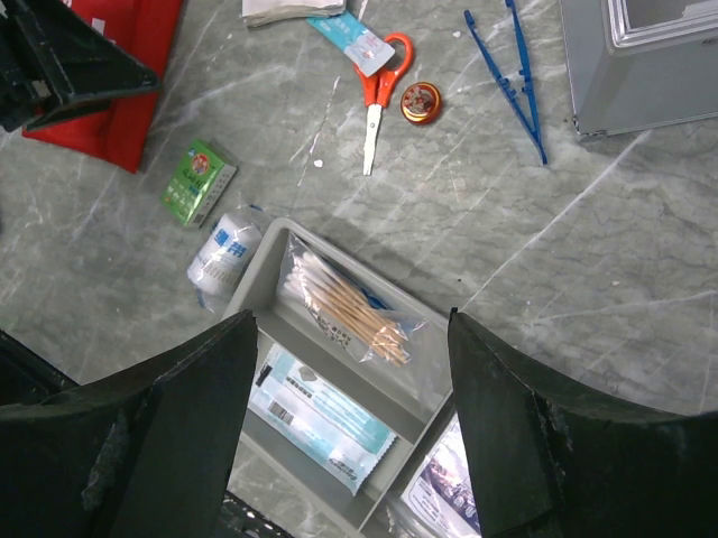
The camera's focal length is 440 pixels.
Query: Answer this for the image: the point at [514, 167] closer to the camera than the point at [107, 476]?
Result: No
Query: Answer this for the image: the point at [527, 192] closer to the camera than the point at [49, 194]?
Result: Yes
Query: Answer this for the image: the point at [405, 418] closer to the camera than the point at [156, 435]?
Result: No
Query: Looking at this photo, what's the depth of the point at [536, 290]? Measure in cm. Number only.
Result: 26.1
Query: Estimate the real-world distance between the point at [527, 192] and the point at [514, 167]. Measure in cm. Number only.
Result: 1.7
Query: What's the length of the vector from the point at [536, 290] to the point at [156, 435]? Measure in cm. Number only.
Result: 22.9
